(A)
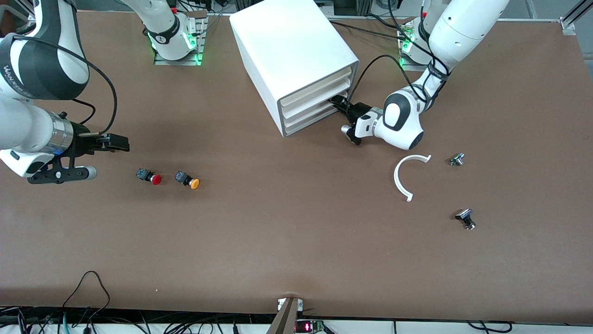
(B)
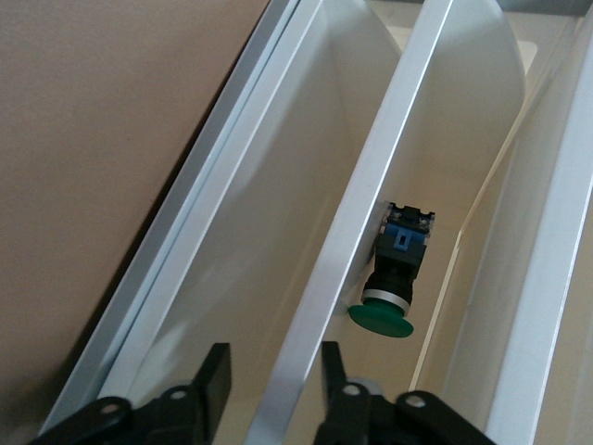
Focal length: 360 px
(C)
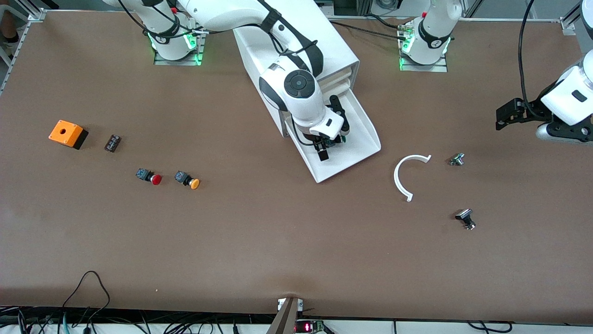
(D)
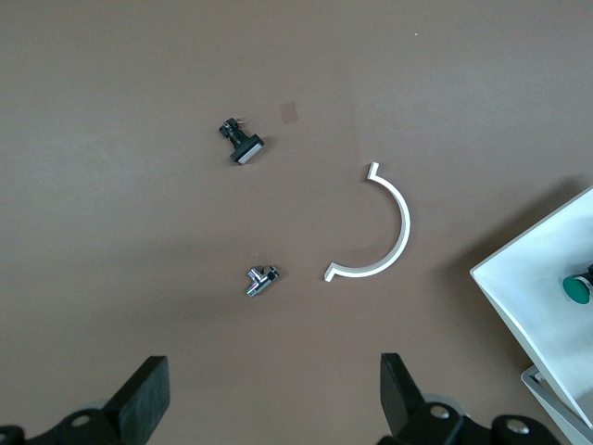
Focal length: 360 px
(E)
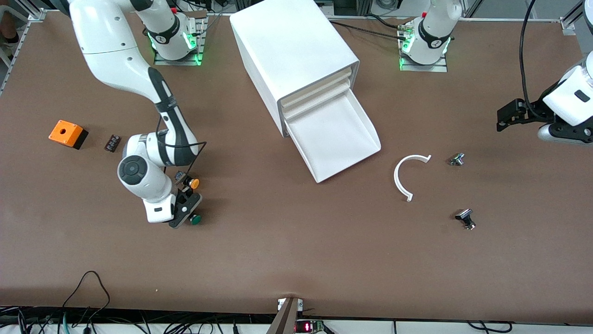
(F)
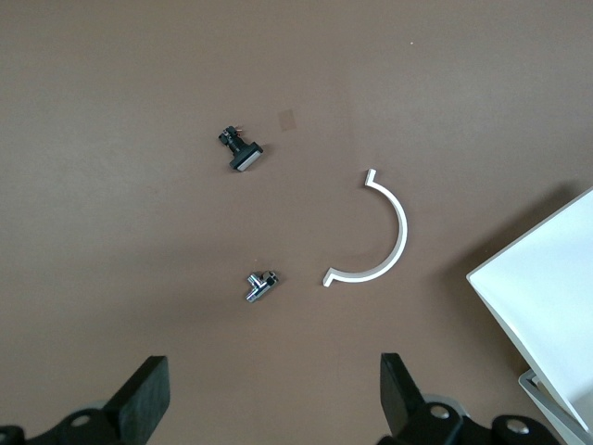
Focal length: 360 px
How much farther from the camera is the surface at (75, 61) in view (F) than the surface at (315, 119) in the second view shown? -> 32 centimeters
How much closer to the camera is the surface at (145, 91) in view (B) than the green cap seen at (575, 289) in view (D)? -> 38 centimeters
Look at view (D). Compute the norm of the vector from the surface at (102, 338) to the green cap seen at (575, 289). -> 75 centimeters
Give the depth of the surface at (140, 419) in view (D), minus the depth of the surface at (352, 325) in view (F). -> -47 centimeters
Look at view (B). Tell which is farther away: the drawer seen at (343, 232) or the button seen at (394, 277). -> the button
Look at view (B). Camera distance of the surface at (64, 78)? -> 11 centimeters
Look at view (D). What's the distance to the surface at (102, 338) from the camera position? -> 61 centimeters
